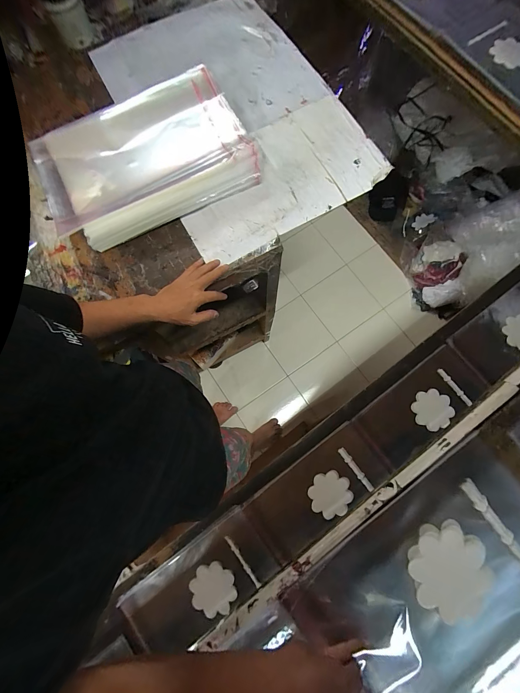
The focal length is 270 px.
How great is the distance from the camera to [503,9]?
1.05 metres

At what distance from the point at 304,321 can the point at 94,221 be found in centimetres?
103.4

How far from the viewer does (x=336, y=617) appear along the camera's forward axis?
15.59 inches

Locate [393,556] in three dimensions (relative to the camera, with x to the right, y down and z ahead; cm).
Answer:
(20.1, 31.6, 41.2)

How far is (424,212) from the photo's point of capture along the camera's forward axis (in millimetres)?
1519

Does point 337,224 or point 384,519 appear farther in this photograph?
point 337,224

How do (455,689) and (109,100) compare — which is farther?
(109,100)

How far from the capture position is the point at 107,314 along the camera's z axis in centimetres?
47.0

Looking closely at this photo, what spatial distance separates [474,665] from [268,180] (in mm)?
891

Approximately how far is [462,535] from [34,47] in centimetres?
245.4

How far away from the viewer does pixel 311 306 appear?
1.43 meters

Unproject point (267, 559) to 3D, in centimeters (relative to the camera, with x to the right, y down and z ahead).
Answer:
(2.0, 56.1, 72.2)

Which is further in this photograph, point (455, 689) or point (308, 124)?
point (308, 124)

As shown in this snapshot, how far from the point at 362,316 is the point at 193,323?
108.7 cm

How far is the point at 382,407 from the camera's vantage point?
2.746 ft

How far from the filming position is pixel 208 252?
0.59 metres

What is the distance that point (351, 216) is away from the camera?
5.005 ft

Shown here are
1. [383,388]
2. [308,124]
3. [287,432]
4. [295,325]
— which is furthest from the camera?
[295,325]

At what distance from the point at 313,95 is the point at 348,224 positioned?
36.00 inches

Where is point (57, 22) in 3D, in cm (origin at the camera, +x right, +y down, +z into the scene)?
(-95.1, -152.3, 128.6)

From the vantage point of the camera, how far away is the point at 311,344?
1.39 metres

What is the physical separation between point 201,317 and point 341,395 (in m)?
0.92

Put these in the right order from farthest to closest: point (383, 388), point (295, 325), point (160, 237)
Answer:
point (295, 325) > point (383, 388) > point (160, 237)
